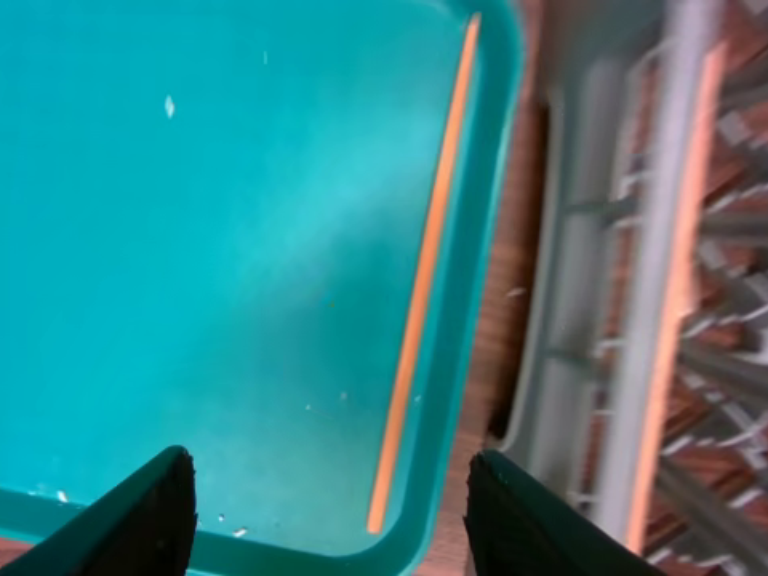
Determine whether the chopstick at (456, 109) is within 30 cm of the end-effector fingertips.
Yes
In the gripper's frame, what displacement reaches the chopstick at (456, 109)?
Right 5.5 cm; up 4.6 cm; forward 17.1 cm
